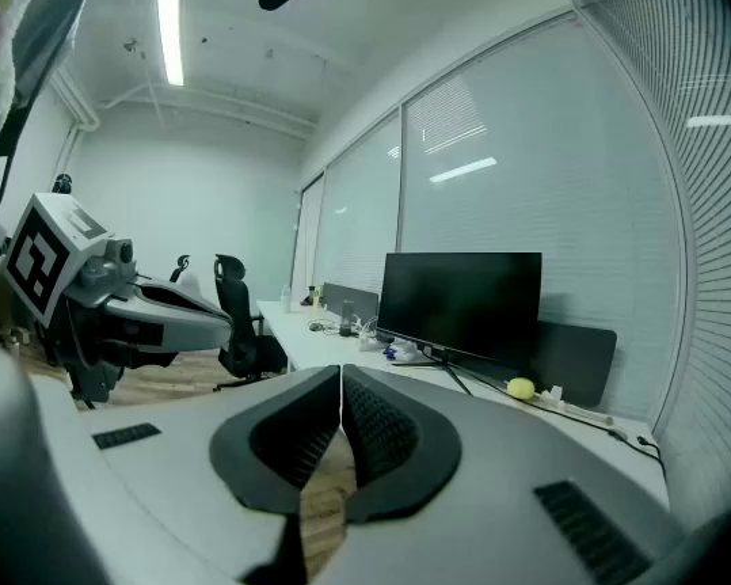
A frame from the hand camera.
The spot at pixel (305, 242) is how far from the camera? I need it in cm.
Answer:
Around 264.3 centimeters.
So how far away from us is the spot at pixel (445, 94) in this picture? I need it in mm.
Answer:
It's about 845 millimeters away.
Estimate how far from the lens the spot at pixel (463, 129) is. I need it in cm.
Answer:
Looks like 80.4 centimeters.
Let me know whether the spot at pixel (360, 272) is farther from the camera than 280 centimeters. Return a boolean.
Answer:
False
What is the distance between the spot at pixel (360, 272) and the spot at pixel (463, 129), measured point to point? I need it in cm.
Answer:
approx 114.0 centimeters
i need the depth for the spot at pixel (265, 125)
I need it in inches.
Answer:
It's about 92.4 inches away.
